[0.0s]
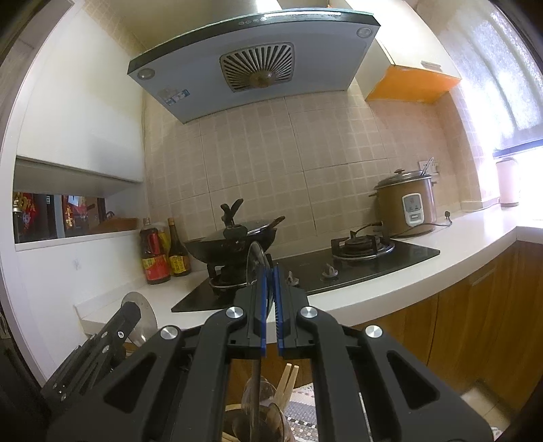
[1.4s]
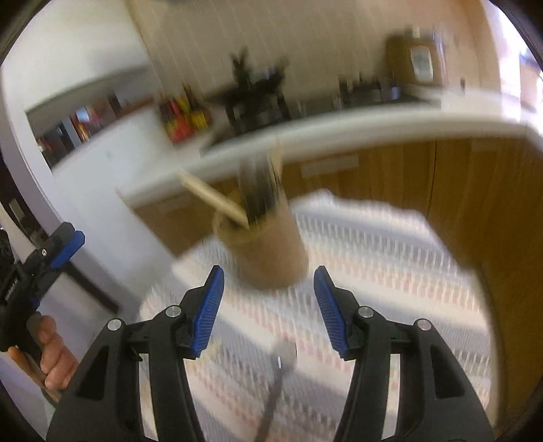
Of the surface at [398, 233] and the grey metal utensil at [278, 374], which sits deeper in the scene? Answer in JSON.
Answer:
{"answer": "surface at [398, 233]"}
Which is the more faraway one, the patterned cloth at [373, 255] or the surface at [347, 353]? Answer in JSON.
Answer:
{"answer": "patterned cloth at [373, 255]"}
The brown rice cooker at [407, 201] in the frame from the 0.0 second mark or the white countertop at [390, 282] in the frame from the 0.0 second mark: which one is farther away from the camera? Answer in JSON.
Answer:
{"answer": "brown rice cooker"}
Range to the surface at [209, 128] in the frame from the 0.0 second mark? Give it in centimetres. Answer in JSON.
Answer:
{"answer_cm": 95.7}
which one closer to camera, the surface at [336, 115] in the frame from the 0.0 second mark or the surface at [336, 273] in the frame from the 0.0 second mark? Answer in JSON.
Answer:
{"answer": "surface at [336, 273] in the frame from the 0.0 second mark"}
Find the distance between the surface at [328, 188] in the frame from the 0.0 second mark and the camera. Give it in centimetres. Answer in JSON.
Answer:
{"answer_cm": 93.6}
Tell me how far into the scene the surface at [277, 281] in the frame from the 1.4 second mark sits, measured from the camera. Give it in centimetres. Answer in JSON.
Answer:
{"answer_cm": 27.6}
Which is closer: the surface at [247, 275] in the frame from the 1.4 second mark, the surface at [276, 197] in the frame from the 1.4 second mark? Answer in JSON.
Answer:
{"answer": "surface at [276, 197] in the frame from the 1.4 second mark"}
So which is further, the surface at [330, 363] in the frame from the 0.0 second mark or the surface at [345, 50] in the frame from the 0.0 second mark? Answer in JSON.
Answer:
{"answer": "surface at [345, 50] in the frame from the 0.0 second mark"}
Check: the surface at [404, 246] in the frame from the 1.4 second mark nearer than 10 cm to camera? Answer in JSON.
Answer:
{"answer": false}
